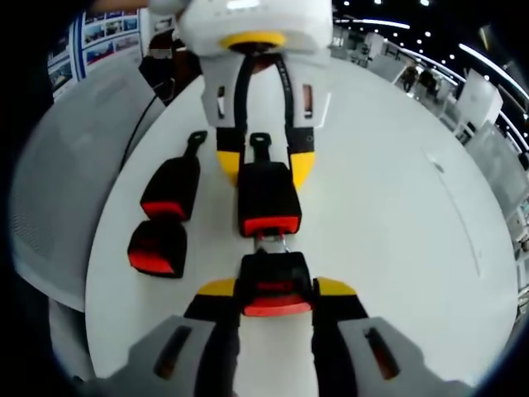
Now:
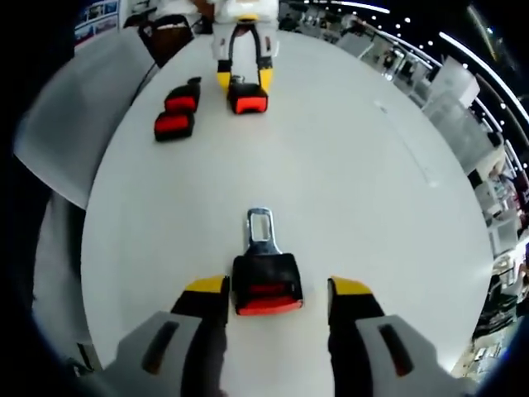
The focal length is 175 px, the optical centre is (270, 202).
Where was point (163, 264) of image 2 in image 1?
out of view
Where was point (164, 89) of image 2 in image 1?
[160, 149]
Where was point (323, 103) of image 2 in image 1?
[382, 181]
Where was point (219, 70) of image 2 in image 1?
[220, 147]
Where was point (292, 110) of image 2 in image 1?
[341, 208]
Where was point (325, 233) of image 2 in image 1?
out of view
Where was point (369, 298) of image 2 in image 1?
on the gripper
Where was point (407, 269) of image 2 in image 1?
out of view
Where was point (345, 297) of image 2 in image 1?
on the gripper
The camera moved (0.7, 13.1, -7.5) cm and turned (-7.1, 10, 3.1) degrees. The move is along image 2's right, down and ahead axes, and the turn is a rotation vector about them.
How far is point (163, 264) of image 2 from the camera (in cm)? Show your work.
In image 1: out of view, so can't triangulate
Depth ≈ 12.5 cm
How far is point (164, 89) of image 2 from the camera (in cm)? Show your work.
In image 1: (160, 149)
Lens distortion: too large to triangulate
Depth ≈ 24.9 cm
